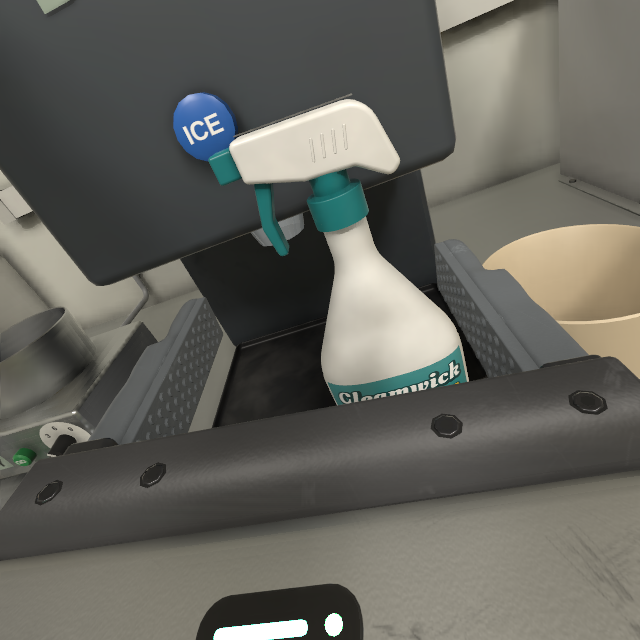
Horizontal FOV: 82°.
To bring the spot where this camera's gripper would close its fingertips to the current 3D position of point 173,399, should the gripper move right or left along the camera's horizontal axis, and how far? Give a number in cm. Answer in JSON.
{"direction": "left", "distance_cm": 4.6}

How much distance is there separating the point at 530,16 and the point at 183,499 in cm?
80.3

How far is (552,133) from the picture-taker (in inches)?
26.29

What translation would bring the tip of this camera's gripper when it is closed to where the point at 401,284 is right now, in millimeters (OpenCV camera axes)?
(52, -11, 85)

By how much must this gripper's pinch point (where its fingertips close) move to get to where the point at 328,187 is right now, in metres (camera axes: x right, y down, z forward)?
(0.004, -0.061, 0.051)

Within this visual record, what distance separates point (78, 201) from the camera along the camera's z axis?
0.277 meters

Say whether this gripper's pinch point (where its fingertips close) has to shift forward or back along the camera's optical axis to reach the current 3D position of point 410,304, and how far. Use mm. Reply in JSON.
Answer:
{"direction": "forward", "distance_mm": 87}

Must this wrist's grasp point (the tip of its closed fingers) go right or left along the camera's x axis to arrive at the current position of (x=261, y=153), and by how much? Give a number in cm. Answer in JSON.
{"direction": "left", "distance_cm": 3.1}

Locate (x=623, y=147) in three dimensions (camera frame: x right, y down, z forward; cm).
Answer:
(40.0, -22.7, 48.6)

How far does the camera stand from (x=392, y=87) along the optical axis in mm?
238

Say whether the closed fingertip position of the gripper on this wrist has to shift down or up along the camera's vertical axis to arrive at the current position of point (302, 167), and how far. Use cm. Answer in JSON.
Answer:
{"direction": "up", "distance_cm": 7.0}

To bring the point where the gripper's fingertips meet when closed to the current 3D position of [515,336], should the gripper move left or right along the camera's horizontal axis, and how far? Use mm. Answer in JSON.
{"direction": "right", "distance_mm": 47}

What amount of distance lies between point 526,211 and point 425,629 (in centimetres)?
66.4

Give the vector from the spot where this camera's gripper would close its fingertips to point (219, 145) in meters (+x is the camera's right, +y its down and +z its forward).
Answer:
(-0.067, -0.104, 0.092)

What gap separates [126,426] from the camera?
96mm

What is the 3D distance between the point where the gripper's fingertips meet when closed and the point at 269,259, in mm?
337

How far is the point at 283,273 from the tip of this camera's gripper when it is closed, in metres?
0.342

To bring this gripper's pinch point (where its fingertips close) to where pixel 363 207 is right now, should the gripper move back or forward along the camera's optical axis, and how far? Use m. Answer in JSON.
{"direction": "forward", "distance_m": 0.059}

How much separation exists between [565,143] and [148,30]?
64.7 centimetres

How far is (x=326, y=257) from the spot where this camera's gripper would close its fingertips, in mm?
330
